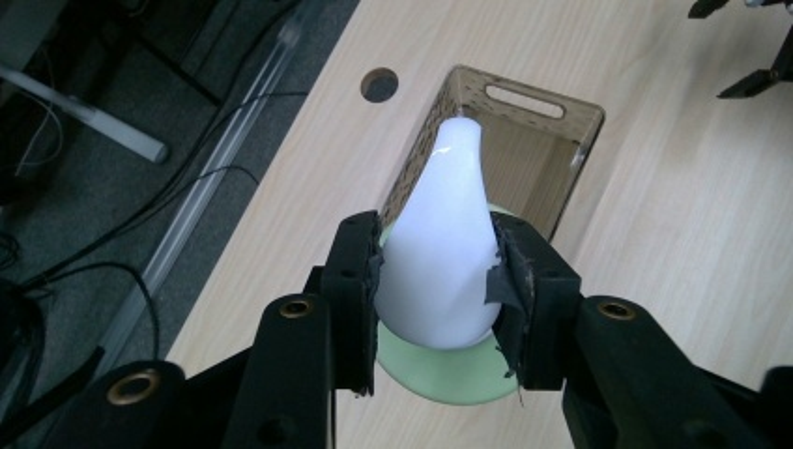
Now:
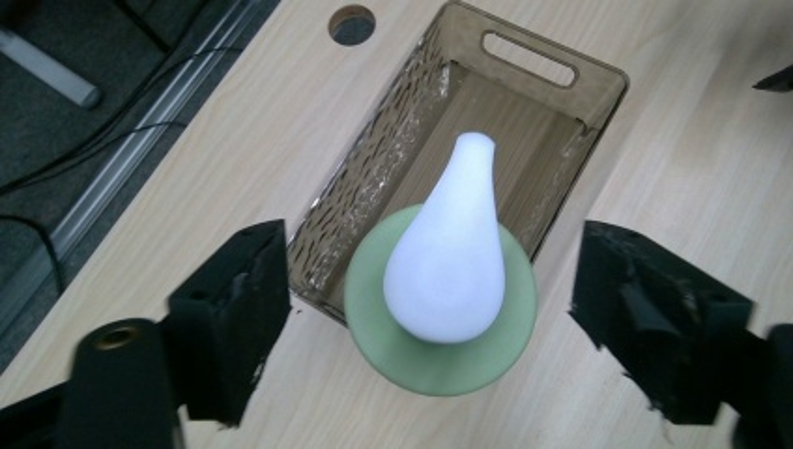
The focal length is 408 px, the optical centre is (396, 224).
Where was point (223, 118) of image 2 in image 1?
[287, 174]
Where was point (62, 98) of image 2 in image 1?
[138, 157]
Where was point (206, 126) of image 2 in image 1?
[275, 181]
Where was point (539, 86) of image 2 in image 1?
[537, 119]
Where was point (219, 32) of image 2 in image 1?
[261, 81]
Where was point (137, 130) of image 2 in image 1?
[201, 176]
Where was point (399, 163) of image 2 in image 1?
hidden
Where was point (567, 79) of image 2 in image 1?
[559, 113]
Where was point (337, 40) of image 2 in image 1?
[368, 98]
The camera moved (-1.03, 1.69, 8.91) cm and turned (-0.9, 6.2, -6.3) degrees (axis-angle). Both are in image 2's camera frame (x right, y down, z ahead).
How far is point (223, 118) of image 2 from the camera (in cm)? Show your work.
Match in image 1: (287, 174)
Lens distortion: small
Corrected for the turn = (287, 174) rotated by (0.9, -6.2, 6.3) degrees = (245, 151)
Disparity in y = 151 - 118 = 33 px
Pixels from centre = 151 - 224 = -73 px
Depth = (focal length * move down - pixels from centre * move ahead) / disparity = (408 * 1.69 - (-73) * 8.91) / 33 = (689.52 - (-650.43)) / 33 = 1339.95 / 33 = 40.6 cm
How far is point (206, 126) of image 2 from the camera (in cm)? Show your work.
Match in image 1: (275, 181)
Lens distortion: small
Corrected for the turn = (275, 181) rotated by (0.9, -6.2, 6.3) degrees = (231, 157)
Disparity in y = 157 - 126 = 31 px
Pixels from centre = 157 - 224 = -67 px
Depth = (focal length * move down - pixels from centre * move ahead) / disparity = (408 * 1.69 - (-67) * 8.91) / 31 = (689.52 - (-596.97)) / 31 = 1286.49 / 31 = 41.5 cm
